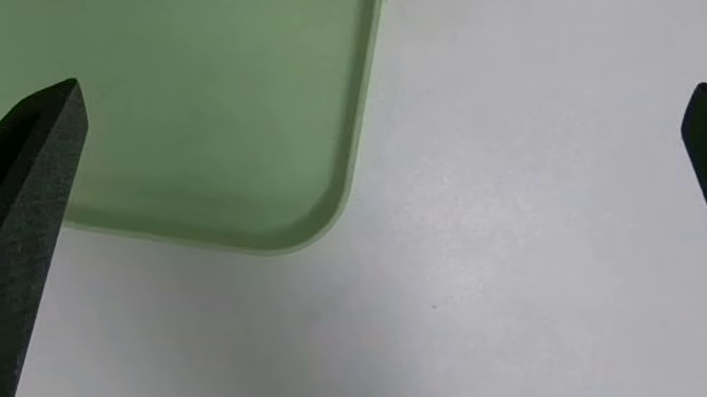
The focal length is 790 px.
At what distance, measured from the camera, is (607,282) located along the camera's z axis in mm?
359

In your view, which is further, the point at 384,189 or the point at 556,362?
the point at 556,362

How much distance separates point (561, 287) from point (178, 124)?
0.18 m

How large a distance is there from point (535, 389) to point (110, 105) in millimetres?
227

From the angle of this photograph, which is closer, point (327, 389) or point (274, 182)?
point (274, 182)

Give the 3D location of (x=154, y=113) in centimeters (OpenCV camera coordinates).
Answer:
(-8.3, -3.6, 32.2)

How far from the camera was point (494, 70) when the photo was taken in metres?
0.33

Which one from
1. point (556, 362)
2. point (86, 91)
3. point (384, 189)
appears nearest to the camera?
point (86, 91)

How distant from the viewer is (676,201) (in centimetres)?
35.3

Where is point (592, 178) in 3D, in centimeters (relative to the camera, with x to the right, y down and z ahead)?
(10.3, -0.9, 34.7)

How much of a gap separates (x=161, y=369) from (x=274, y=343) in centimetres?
5.2

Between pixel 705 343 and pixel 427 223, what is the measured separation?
14.1 centimetres

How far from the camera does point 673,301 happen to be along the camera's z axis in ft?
1.20

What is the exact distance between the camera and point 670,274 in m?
0.36

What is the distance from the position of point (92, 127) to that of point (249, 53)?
0.238ft

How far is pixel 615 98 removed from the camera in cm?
33.9

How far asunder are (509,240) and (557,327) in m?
0.05

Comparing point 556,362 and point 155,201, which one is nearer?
point 155,201

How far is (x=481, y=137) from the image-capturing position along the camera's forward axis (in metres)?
0.34

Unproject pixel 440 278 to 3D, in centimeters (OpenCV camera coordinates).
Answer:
(3.8, 3.5, 35.2)

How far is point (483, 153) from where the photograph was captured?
13.40 inches

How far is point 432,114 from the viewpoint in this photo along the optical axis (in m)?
0.33

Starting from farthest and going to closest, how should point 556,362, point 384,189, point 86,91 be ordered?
point 556,362 → point 384,189 → point 86,91
